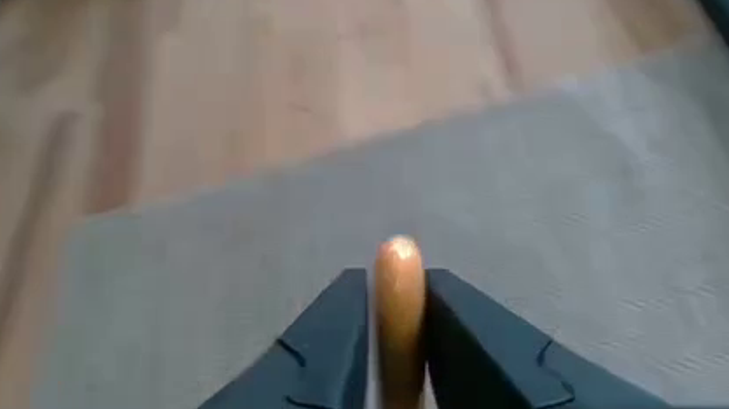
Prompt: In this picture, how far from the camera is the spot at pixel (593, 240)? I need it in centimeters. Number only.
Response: 24.1

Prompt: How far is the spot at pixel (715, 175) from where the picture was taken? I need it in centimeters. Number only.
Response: 23.8

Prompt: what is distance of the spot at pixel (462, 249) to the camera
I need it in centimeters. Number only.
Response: 25.8

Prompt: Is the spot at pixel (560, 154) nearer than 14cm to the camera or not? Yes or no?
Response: no

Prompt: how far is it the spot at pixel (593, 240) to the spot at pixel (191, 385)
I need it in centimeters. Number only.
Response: 19.3

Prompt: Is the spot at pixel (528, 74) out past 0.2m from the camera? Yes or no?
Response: yes

